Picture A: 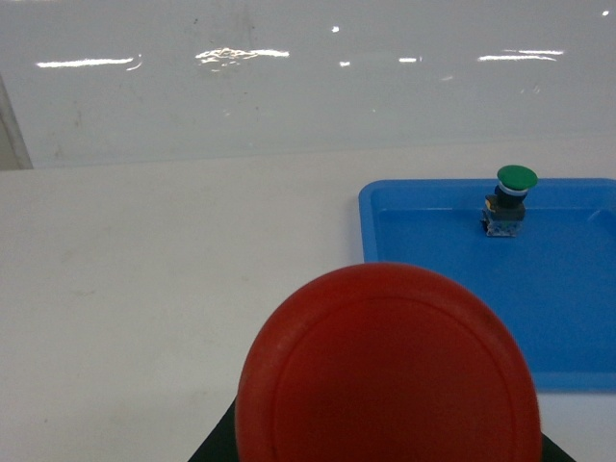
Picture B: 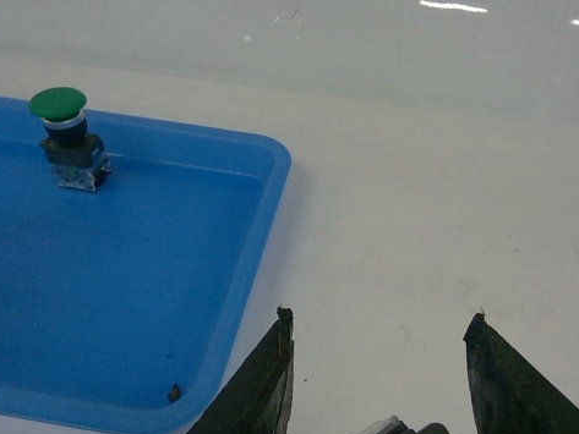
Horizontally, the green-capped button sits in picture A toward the right.
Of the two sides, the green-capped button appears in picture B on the left.
